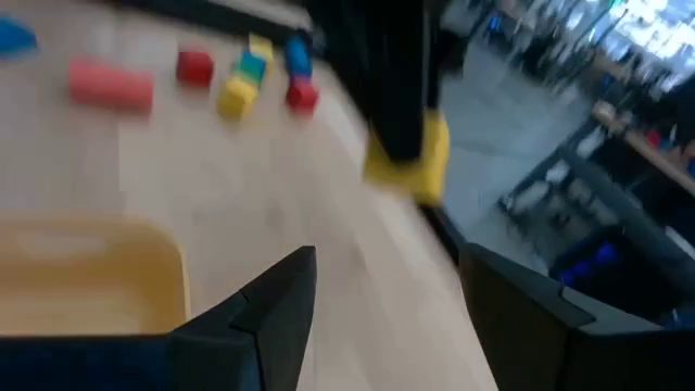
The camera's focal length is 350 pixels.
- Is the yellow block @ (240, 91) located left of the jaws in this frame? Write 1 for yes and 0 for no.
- 1
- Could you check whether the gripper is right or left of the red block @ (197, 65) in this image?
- Right.
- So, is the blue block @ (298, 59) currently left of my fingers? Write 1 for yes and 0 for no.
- 1
